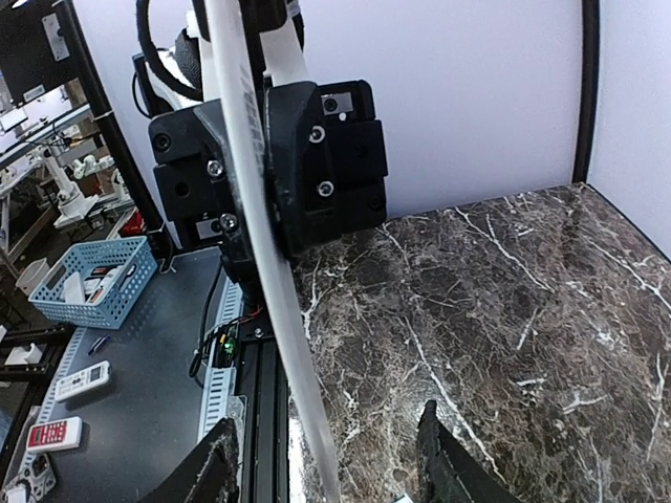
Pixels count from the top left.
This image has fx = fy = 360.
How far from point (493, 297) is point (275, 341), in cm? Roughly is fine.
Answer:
34
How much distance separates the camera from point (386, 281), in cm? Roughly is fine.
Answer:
59
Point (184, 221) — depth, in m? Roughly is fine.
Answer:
0.16
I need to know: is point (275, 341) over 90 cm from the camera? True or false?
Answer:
false
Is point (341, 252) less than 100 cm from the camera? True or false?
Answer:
true
